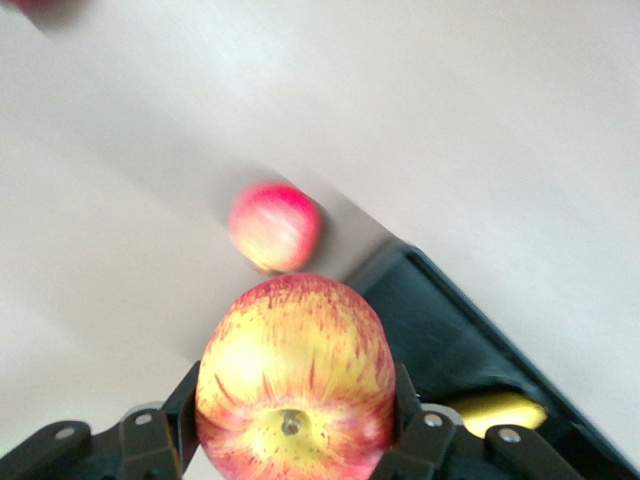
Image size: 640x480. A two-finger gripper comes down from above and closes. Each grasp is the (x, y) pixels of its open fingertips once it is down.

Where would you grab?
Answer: [[242, 191], [313, 261]]

